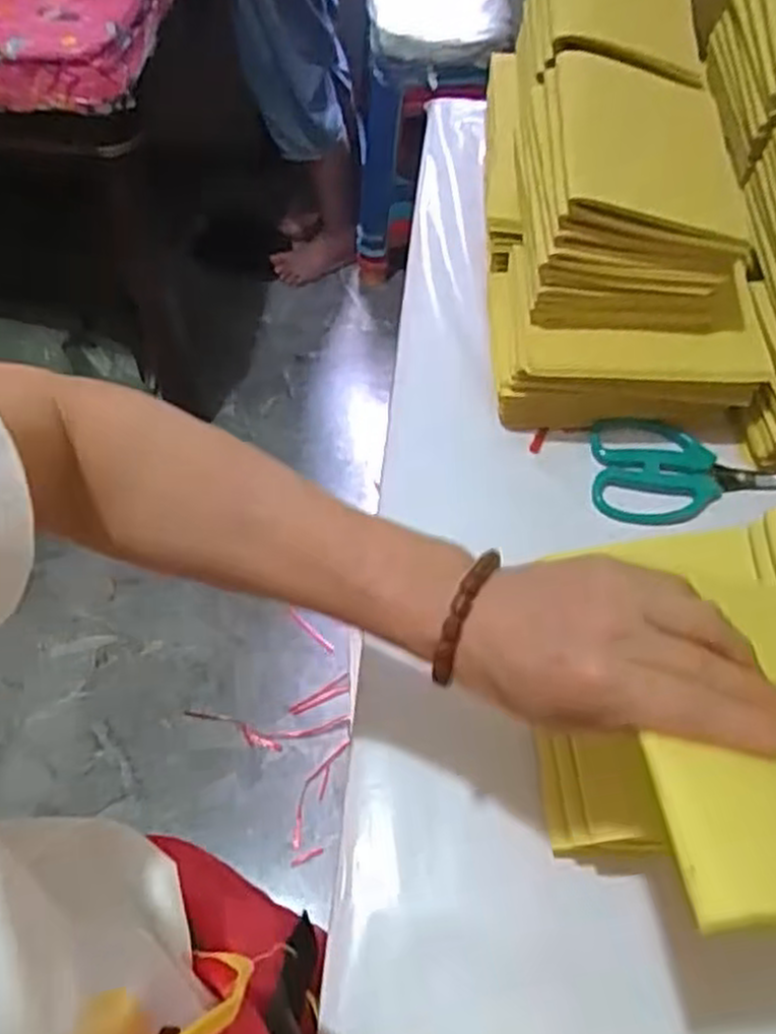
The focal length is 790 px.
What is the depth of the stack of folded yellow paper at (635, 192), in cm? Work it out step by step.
Opposite edges: (627, 64), (627, 328)
Physical span ~ 17.7 cm
Span in pixels = 328 - 64 = 264 px
Distance = focal length * physical span / span in pixels = 790 * 17.7 / 264 = 53.0 cm
